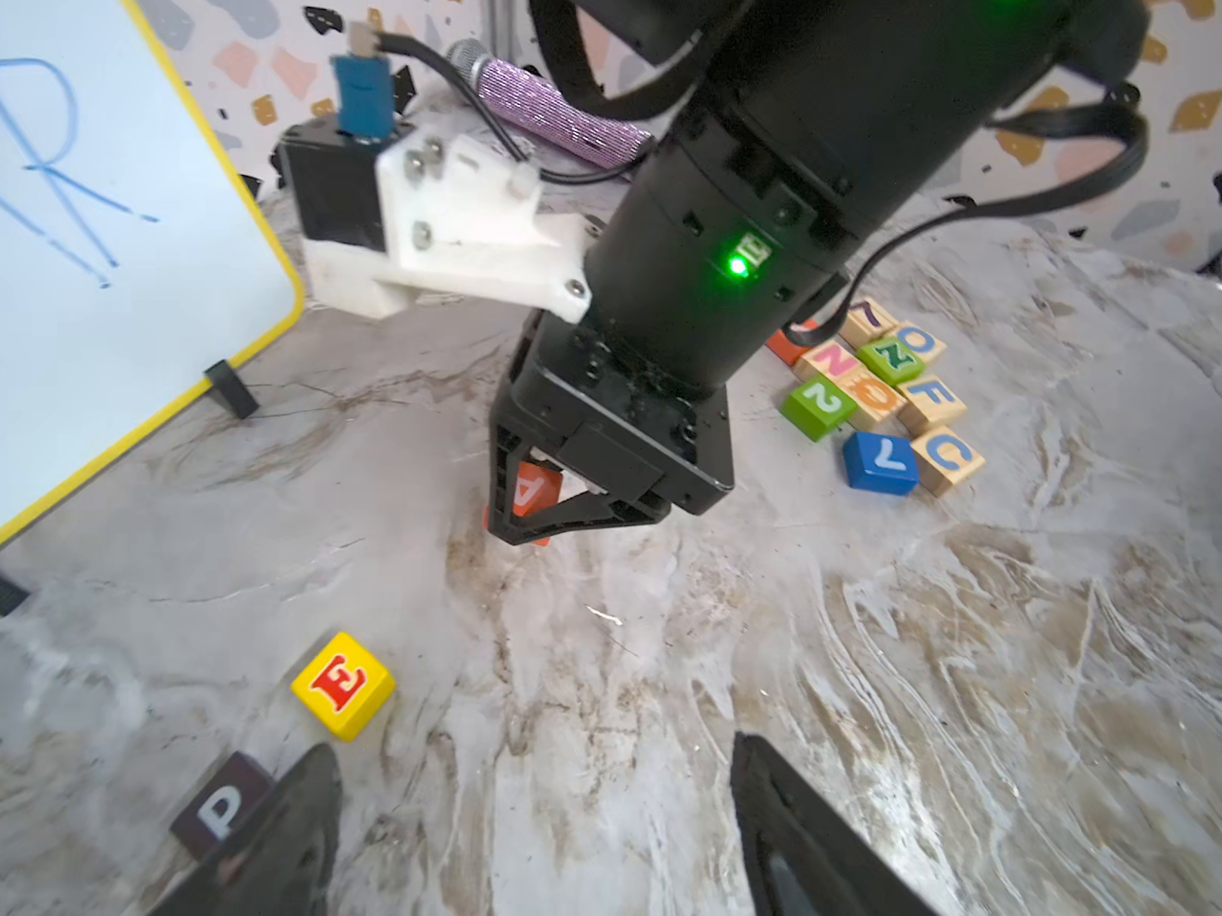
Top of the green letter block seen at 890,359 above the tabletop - 1.9 cm.
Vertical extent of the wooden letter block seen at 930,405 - 1.5 cm.
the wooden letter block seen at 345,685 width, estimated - 3.3 cm.
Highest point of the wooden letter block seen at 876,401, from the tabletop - 1.5 cm.
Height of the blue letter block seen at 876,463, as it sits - 1.6 cm.
